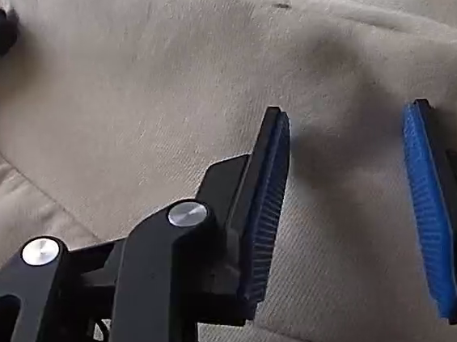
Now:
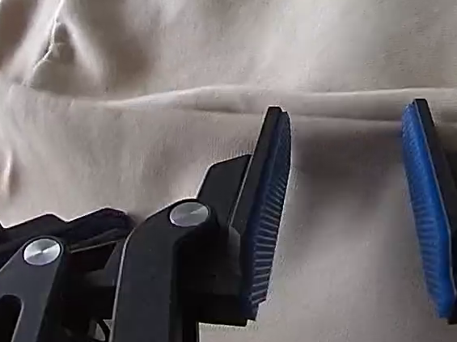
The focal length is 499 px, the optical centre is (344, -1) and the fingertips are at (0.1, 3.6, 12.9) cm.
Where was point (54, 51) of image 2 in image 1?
out of view
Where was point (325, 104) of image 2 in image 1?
[375, 17]
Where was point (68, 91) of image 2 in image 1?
out of view
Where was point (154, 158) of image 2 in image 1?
[182, 40]
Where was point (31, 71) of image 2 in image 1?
out of view
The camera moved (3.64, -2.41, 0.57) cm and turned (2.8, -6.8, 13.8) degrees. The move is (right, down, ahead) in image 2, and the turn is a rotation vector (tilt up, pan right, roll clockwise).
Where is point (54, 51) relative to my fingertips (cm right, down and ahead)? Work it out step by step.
In image 1: out of view, so can't triangulate
Depth by eye ≈ 20.8 cm
Right of the camera ≈ -13.8 cm
Down from the camera ≈ 2.5 cm
Offset = (right, down, depth) − fingertips = (-13.8, 2.5, 20.8) − (0.1, 3.6, 12.9) = (-13.9, -1.1, 7.9) cm
Is that point where the fingertips would close? no
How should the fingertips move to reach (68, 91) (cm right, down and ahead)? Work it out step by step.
In image 1: out of view, so can't triangulate
Depth by eye ≈ 19.3 cm
Right of the camera ≈ -12.1 cm
Down from the camera ≈ 4.1 cm
Offset = (right, down, depth) − fingertips = (-12.1, 4.1, 19.3) − (0.1, 3.6, 12.9) = (-12.2, 0.5, 6.4) cm
Is that point where the fingertips would close? no
